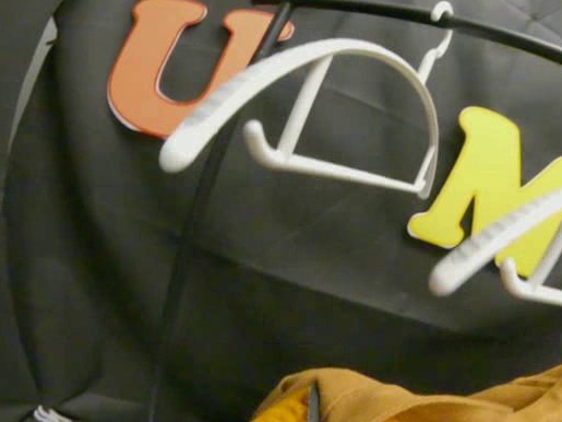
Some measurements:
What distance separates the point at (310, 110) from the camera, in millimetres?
522 mm
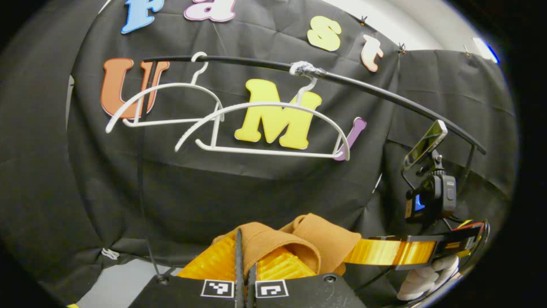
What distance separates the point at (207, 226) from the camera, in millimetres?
806 mm
